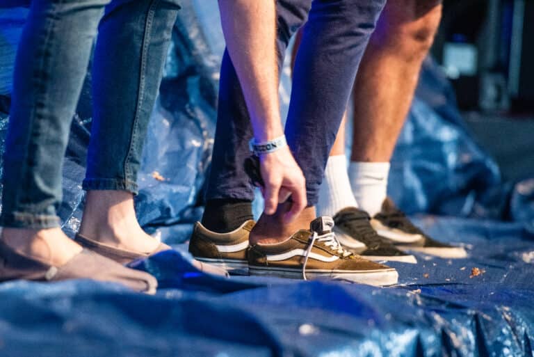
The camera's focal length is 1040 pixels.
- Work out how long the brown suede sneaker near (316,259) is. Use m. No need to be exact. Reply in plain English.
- The longest visible dimension of the brown suede sneaker near (316,259) is 0.3 m.
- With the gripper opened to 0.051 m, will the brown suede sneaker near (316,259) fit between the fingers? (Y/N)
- N
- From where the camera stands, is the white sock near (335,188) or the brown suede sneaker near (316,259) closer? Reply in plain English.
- From the camera's viewpoint, the closer of the white sock near (335,188) and the brown suede sneaker near (316,259) is the brown suede sneaker.
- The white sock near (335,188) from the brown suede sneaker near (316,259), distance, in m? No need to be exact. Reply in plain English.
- The 3D distance between the white sock near (335,188) and the brown suede sneaker near (316,259) comes to 0.4 m.
